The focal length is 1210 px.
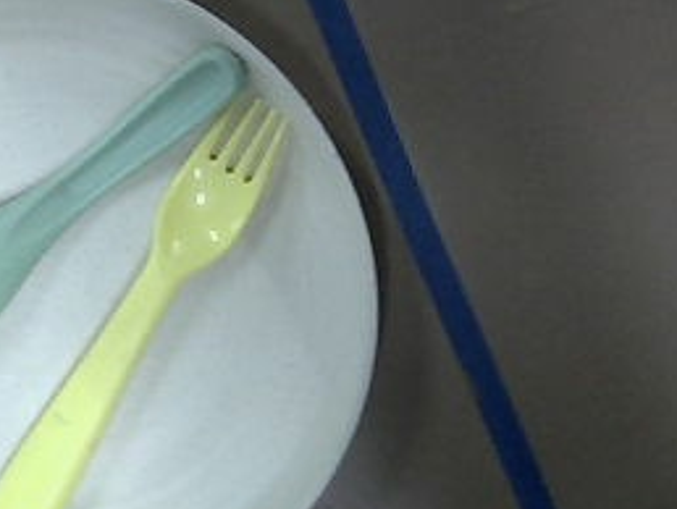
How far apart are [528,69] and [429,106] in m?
0.030

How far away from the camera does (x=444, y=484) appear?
1.254 ft

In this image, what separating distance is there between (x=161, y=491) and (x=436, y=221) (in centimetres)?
11.8

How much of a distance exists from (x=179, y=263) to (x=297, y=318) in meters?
0.043

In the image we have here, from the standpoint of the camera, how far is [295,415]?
375 millimetres

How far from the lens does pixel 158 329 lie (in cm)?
36.5

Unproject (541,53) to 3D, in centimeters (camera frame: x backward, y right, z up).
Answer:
(-35.9, 5.8, 5.8)

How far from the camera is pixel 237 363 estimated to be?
370 millimetres

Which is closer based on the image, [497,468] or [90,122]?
[90,122]

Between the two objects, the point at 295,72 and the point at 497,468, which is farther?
the point at 497,468

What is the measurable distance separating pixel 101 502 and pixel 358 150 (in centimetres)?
13.4

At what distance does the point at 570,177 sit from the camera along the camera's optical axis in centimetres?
36.7

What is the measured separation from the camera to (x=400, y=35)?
0.355 metres

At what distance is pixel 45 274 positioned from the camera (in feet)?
1.171

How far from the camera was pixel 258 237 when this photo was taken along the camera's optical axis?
362 millimetres

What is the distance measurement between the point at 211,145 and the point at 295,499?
112mm

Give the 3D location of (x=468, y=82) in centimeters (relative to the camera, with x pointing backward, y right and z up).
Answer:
(-35.9, 3.7, 5.0)

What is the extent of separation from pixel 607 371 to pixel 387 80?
110mm

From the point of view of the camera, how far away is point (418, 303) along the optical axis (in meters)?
0.370

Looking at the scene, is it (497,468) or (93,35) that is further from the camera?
(497,468)

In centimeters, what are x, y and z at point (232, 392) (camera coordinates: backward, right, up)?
(-37.1, -3.2, -4.2)
